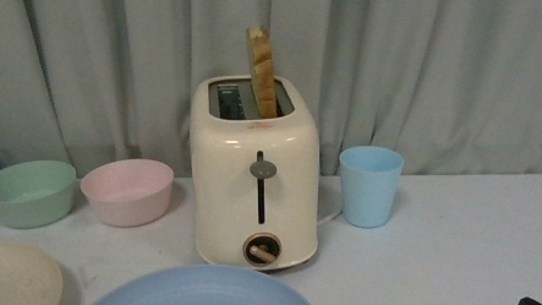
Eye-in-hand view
From the camera's view, which of right or left makes the statement 'the cream toaster lies to the ___ of the blue cup' untrue?
right

Between the cream toaster and the blue cup, which has the smaller pixel column number, counting from the image's left edge: the cream toaster or the blue cup?
the cream toaster

